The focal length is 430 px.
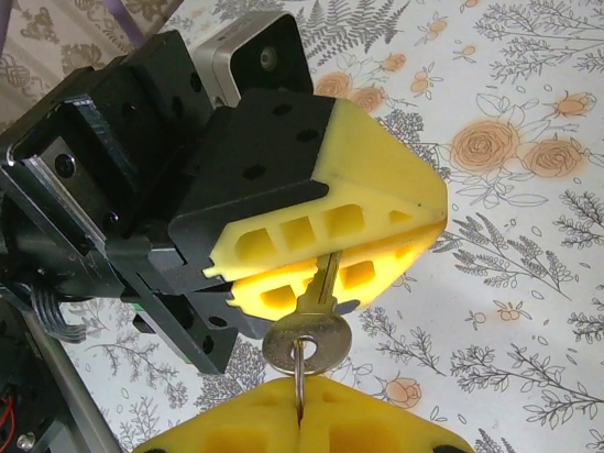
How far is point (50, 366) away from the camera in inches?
14.67

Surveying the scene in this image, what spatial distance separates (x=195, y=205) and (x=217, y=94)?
0.282ft

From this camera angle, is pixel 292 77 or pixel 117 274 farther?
pixel 292 77

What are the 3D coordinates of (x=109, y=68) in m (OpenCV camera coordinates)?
(-0.050, -0.041, 0.111)

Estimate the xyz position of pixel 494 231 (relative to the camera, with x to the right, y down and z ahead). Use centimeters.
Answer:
(11.1, 0.3, 24.8)

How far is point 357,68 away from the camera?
0.368 metres

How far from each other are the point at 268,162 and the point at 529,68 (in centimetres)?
25.9

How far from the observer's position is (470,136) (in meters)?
0.285

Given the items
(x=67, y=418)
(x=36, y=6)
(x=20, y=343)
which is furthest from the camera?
(x=36, y=6)

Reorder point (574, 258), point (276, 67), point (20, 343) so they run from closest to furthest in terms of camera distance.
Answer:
point (276, 67) → point (574, 258) → point (20, 343)

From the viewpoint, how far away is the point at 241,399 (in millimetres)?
79

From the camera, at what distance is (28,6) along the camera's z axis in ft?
1.823

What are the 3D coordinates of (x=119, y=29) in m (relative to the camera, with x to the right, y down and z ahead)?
(-0.274, -0.296, 0.640)

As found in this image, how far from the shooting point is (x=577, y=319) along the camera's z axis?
20.9cm

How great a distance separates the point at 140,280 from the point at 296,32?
12.7 centimetres

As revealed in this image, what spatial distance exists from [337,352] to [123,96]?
3.32 inches

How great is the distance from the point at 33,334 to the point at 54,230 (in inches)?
14.59

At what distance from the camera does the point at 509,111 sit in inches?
11.04

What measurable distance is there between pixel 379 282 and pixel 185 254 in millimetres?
54

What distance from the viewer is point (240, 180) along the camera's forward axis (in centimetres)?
10.2

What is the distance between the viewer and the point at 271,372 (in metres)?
0.273

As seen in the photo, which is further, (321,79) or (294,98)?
(321,79)

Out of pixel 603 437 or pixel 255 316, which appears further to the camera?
pixel 603 437
